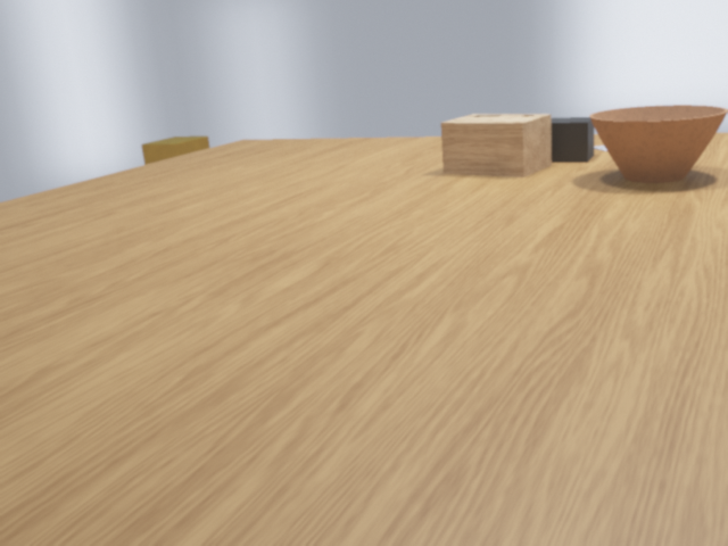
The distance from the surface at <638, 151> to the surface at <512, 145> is 13.8 cm.
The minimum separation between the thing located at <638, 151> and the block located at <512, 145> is 6.4 cm.
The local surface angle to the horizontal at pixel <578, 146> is 90 deg.
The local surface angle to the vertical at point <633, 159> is 31 deg.
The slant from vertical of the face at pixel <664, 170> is 32 deg.
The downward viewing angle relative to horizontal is 17 deg.
